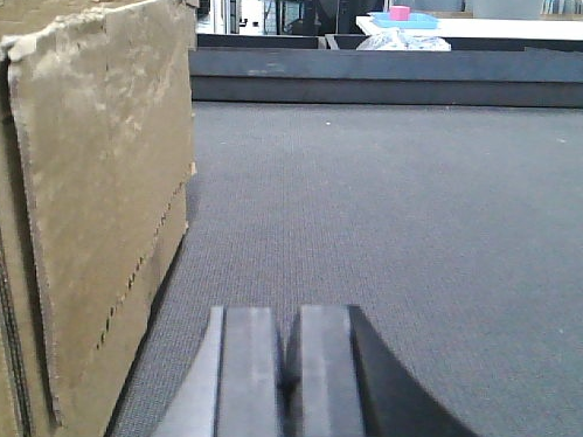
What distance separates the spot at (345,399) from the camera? 8.6 centimeters
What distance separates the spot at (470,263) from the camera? 46.1 centimeters
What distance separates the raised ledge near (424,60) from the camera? 87.8 centimeters
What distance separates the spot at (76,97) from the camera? 20.9 centimeters
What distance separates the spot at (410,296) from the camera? 41.7 centimeters
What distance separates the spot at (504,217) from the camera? 53.7 centimeters
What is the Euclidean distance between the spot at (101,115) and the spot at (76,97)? 3.0 centimeters
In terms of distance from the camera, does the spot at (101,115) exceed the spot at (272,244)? no
